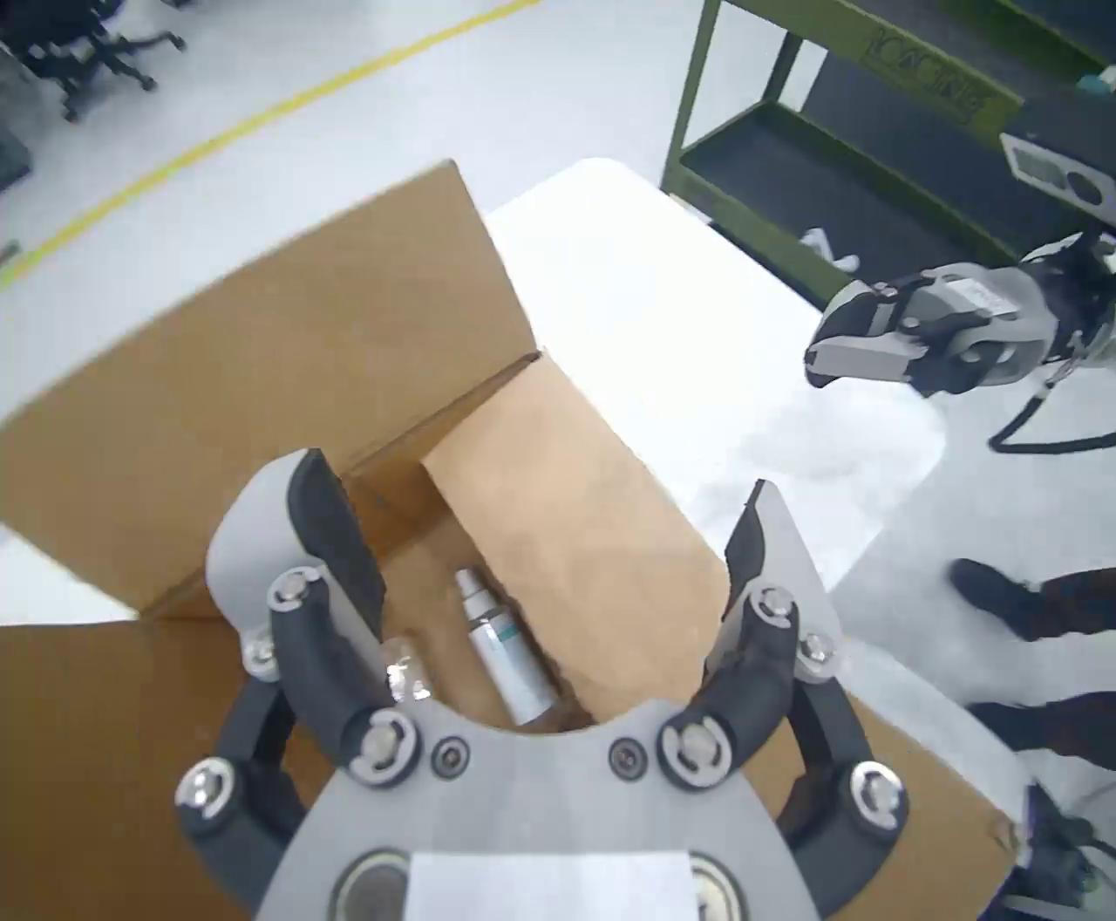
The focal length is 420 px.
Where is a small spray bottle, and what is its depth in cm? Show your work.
Position in the image: (500, 639)
Opposite edges: (461, 570), (539, 716)
Size in the image = sqrt((539 - 461)^2 + (716 - 570)^2) = 166 px
Physical size ≈ 12.4 cm
Depth = focal length * physical size / size in the image = 420 * 12.4 / 166 = 31.4 cm
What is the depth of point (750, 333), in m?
0.488
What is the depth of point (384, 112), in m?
1.551
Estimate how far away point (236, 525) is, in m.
0.084
